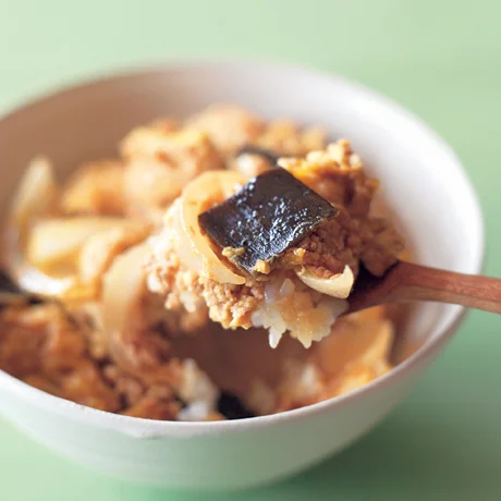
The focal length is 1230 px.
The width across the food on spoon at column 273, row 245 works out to 40 mm.
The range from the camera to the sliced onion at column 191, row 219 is 285 mm.
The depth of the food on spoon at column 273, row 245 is 274 mm.
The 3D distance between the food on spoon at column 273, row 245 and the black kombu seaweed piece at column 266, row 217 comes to 9 mm.
